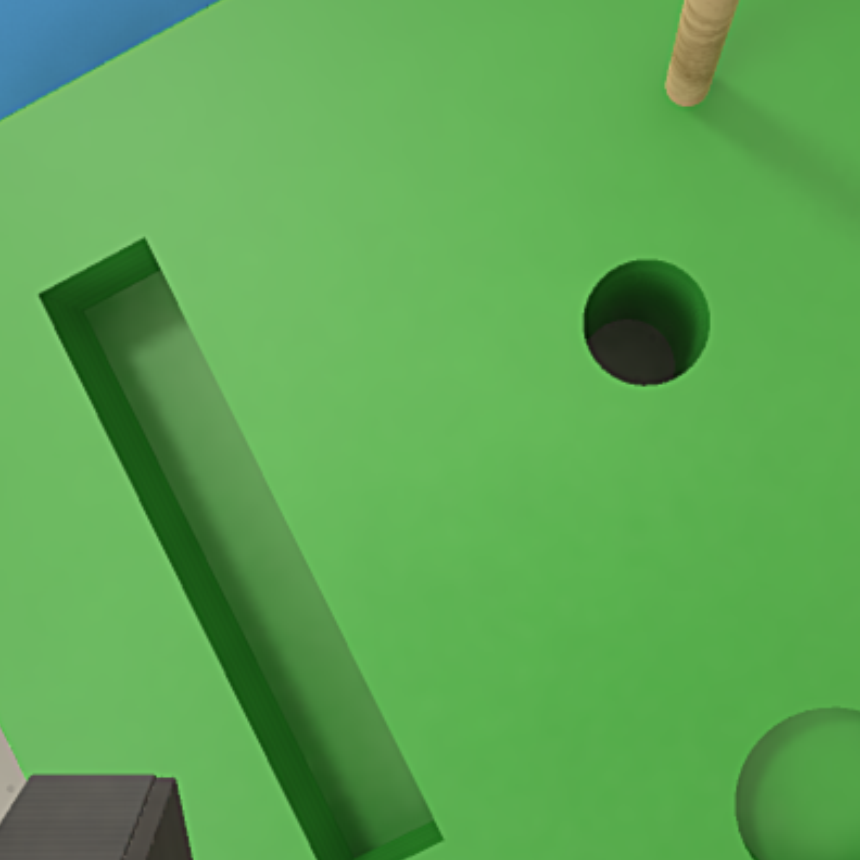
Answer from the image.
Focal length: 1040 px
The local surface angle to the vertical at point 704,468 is 90 deg.
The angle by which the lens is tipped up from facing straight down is 9 deg.
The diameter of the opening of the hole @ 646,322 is 1.8 centimetres.
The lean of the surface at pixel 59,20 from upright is 31 deg.
